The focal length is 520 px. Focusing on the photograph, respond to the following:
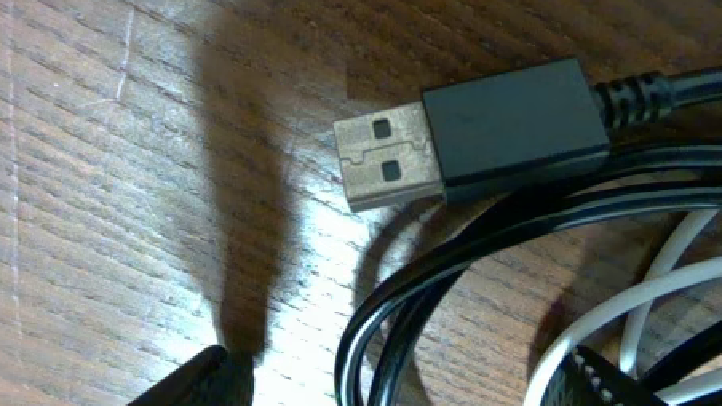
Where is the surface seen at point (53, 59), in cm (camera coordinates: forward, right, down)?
(7.4, -4.2, -2.0)

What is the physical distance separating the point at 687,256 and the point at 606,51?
0.040 m

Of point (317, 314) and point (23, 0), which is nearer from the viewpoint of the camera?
point (23, 0)

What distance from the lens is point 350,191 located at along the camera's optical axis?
6.4cm

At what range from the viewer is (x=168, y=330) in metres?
0.098

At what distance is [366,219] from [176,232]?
0.031 meters

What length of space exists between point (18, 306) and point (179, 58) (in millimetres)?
58

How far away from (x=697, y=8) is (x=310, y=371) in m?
0.088

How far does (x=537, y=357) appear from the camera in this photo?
0.096m

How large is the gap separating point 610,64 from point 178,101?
0.062 meters

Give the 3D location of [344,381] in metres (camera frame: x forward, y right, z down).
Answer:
(0.094, -0.003, 0.032)

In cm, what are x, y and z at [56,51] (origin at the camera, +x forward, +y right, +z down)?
(7.4, -4.2, -2.1)

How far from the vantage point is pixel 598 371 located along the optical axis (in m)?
0.080

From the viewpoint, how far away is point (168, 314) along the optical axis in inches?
3.78

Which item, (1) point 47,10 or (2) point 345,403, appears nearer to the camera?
(1) point 47,10

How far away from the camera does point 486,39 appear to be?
69 millimetres

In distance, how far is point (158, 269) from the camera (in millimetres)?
91

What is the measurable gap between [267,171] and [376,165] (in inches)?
0.91

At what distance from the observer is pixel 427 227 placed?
84mm

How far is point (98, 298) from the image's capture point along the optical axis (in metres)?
0.095
